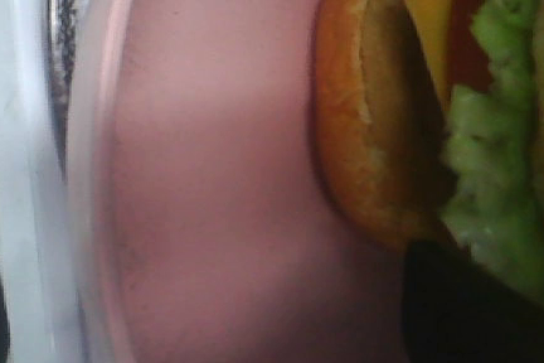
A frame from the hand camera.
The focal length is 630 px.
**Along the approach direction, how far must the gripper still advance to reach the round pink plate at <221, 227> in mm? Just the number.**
27

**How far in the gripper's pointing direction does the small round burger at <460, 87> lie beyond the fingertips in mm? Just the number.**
15

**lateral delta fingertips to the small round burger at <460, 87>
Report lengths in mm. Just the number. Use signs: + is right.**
51

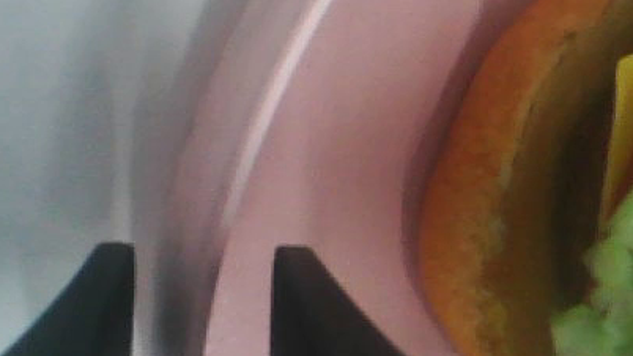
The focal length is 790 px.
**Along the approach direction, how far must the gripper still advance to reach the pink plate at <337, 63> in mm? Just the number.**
35

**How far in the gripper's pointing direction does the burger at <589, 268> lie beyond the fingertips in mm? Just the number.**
14

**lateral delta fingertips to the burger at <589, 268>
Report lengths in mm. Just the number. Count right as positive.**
65

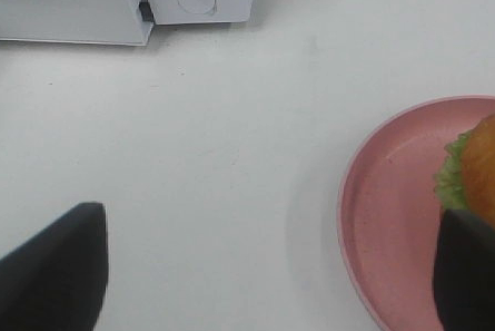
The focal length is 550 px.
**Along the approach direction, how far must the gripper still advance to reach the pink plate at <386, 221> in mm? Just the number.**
225

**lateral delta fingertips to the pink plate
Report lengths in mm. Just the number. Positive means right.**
81

